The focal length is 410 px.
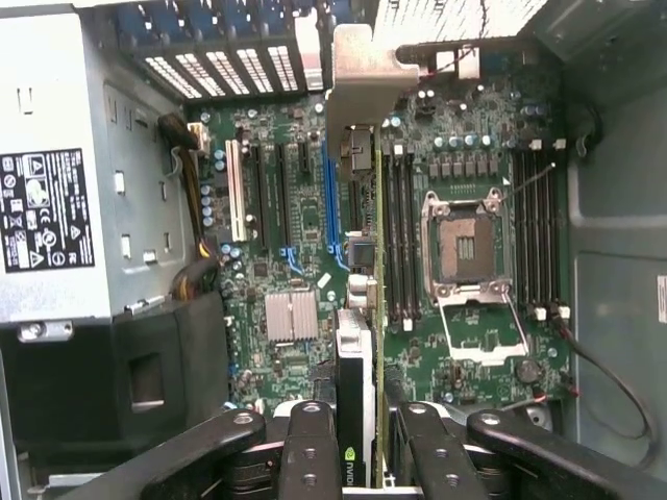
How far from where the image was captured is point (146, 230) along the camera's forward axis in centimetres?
27.6

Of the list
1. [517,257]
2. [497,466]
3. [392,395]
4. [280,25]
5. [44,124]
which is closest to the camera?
[497,466]

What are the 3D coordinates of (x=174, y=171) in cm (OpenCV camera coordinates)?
(-12.2, -6.5, 31.5)

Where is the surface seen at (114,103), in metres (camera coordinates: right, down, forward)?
(-0.131, -0.091, 0.244)

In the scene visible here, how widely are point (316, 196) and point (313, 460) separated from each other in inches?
11.67

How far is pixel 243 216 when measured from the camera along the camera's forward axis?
0.356 meters

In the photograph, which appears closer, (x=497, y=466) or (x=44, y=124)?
(x=497, y=466)

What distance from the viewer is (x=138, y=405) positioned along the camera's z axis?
24.0cm

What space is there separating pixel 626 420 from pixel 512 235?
0.535 feet

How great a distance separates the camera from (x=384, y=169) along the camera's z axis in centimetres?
35.6

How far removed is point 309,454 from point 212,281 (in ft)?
0.866

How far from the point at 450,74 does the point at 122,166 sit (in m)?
0.257

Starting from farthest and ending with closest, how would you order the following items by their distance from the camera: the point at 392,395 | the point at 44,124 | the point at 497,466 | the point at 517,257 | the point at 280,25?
the point at 517,257, the point at 280,25, the point at 44,124, the point at 392,395, the point at 497,466

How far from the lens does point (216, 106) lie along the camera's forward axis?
1.176 ft

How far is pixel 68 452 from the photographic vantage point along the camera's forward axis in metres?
0.234

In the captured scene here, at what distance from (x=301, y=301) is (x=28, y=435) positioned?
0.207 m

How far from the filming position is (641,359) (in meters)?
0.282

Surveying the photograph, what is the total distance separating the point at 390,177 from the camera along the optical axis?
35.7 cm

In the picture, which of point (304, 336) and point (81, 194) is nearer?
point (81, 194)

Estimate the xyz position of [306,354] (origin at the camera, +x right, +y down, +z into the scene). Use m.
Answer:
(-0.023, 0.090, 0.371)

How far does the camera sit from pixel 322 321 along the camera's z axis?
1.209 feet

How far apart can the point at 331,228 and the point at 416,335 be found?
0.402 ft
